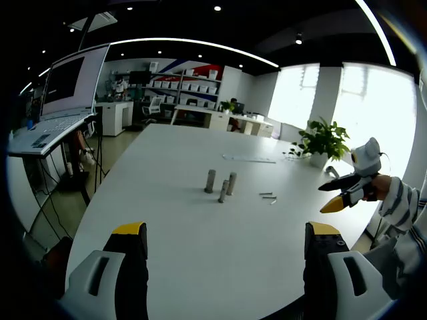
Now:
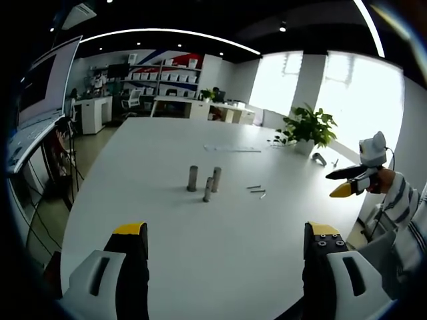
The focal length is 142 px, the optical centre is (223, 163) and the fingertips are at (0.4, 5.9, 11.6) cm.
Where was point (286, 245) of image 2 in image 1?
[290, 248]
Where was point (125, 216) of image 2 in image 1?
[141, 211]
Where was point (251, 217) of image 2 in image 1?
[260, 219]
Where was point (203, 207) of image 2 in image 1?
[217, 207]
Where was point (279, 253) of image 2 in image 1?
[283, 254]
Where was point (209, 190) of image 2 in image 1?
[224, 192]
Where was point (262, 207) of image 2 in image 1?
[272, 212]
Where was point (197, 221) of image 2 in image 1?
[210, 218]
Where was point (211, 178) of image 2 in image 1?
[227, 181]
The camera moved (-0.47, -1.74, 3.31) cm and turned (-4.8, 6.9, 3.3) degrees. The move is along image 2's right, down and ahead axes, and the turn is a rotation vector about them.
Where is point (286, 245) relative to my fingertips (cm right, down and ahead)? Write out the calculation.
Same point in image 1: (290, 248)
Lens distortion: large, but it mostly cancels out here
With the camera's turn undone = (290, 248) rotated by (4.8, -6.9, -3.3) degrees = (272, 226)
Disparity in y = 226 - 245 = -19 px
Pixels from centre = 226 - 163 = 63 px
Depth = (focal length * move down - pixels from centre * move ahead) / disparity = (142 * (-1.74) - 63 * 3.31) / (-19) = (-247.08 - 208.53) / (-19) = -455.61 / (-19) = 24.0 cm
Right of the camera: about 13.2 cm
Down from the camera: about 17.3 cm
From the fingertips = (right, down, depth) - fingertips = (13.2, 17.3, 24.0) - (0.4, 5.9, 11.6) = (12.8, 11.4, 12.4) cm
Would closing now pinch that exact spot? no
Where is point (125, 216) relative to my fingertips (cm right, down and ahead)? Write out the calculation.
Same point in image 1: (141, 211)
Lens distortion: too large to triangulate
Estimated depth: about 22.0 cm
Right of the camera: about -19.7 cm
Down from the camera: about 10.7 cm
From the fingertips = (right, down, depth) - fingertips = (-19.7, 10.7, 22.0) - (0.4, 5.9, 11.6) = (-20.1, 4.8, 10.4) cm
Would closing now pinch that exact spot? no
